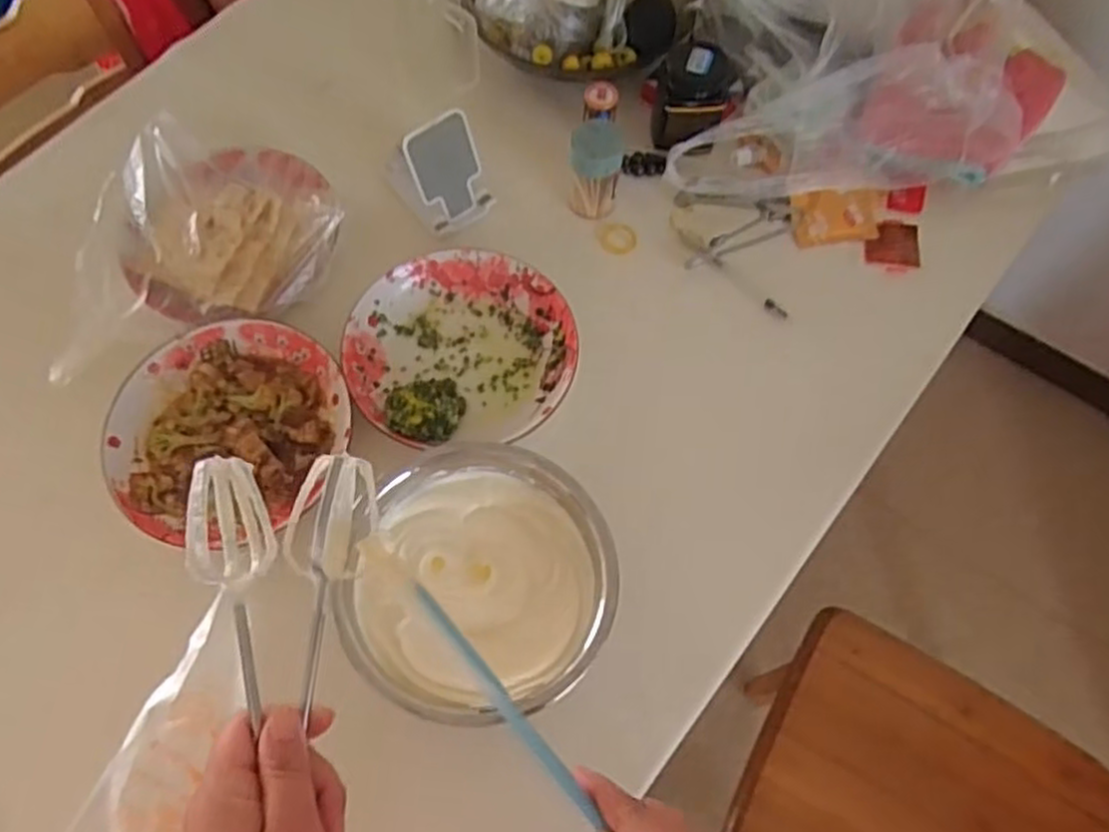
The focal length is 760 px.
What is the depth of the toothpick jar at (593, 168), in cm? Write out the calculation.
Endpoints: (599, 118), (591, 219)
Real size ≈ 9.5 cm
Size in the image = √((599 − 591)² + (219 − 118)²) = 101 px
Depth = focal length × real size ÷ size in the image = 760 × 9.5 ÷ 101 = 71.5 cm
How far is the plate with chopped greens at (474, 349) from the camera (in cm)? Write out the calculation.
Endpoints: (340, 349), (580, 349)
Real size ≈ 21.1 cm
Size in the image = 580 − 340 = 240 px
Depth = focal length × real size ÷ size in the image = 760 × 21.1 ÷ 240 = 66.8 cm
